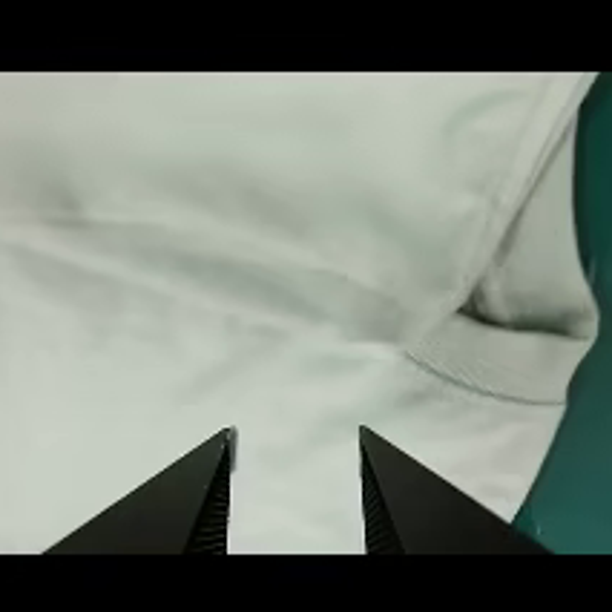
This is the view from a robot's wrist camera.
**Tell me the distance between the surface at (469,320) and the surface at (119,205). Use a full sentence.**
The distance separating the surface at (469,320) and the surface at (119,205) is roughly 138 millimeters.

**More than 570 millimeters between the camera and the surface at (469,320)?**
No

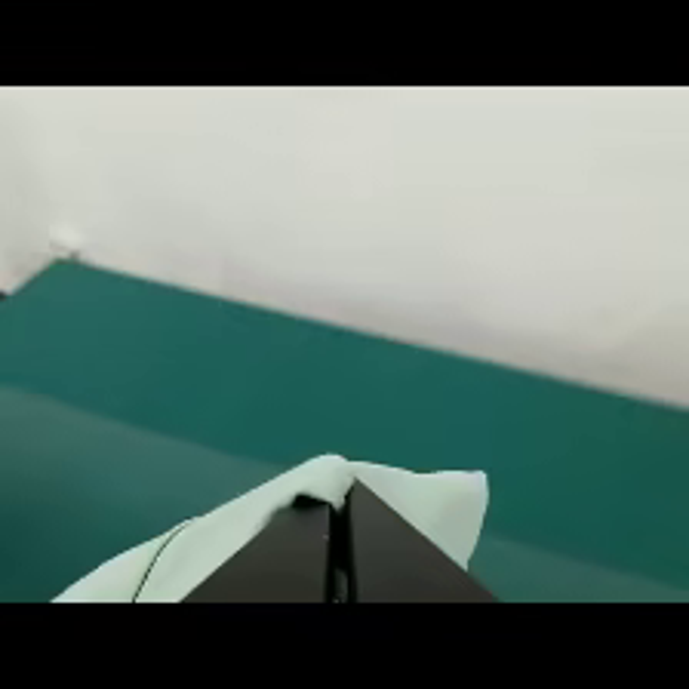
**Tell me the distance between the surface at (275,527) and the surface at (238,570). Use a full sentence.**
The distance separating the surface at (275,527) and the surface at (238,570) is roughly 19 millimeters.

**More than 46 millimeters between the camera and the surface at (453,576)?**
Yes

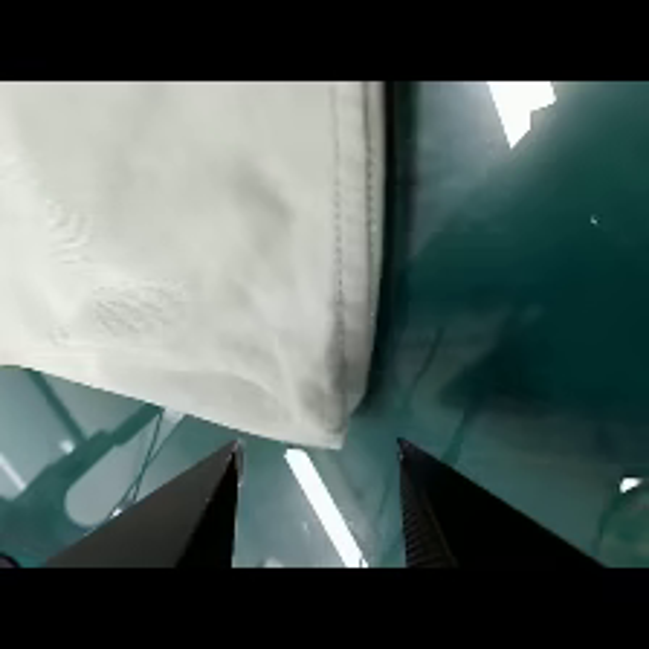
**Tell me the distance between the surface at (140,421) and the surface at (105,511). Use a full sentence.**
The distance separating the surface at (140,421) and the surface at (105,511) is roughly 115 millimeters.

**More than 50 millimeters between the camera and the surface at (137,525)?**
Yes

